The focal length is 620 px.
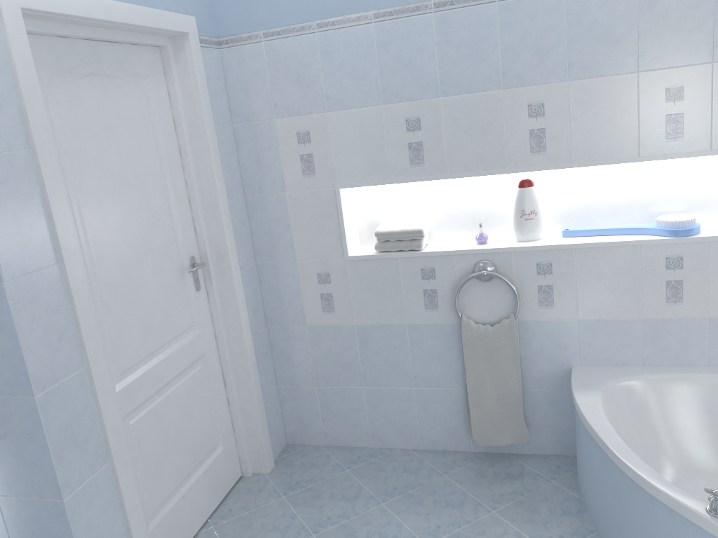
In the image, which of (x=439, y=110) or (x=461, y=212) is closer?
(x=439, y=110)

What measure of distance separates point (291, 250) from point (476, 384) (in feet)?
3.50

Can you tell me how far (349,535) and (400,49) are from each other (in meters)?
2.01

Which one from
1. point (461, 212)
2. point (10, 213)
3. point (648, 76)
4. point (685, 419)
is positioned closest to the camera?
point (10, 213)

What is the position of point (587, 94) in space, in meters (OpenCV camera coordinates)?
(0.90, -0.68, 2.44)

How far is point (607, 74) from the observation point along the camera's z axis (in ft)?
7.88

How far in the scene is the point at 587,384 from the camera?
257 cm

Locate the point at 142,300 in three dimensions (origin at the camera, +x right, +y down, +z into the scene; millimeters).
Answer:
(-829, 120, 2384)

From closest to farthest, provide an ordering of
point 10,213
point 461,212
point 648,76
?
point 10,213 < point 648,76 < point 461,212

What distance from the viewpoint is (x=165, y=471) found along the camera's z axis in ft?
8.10

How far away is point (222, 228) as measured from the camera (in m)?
2.75

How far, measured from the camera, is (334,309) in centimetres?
301

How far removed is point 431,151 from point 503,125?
315mm

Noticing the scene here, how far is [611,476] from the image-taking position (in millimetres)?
2158

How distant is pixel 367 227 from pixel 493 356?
865 mm

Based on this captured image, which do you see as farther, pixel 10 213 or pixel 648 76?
pixel 648 76

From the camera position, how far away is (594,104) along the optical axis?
96.3 inches

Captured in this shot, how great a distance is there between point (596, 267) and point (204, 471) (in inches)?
75.0

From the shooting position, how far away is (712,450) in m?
2.50

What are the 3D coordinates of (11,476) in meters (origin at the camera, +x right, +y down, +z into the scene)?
(-1.03, 0.62, 1.85)

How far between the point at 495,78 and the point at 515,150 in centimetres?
30

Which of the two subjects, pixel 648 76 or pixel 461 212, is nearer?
pixel 648 76

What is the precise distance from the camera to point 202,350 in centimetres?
276
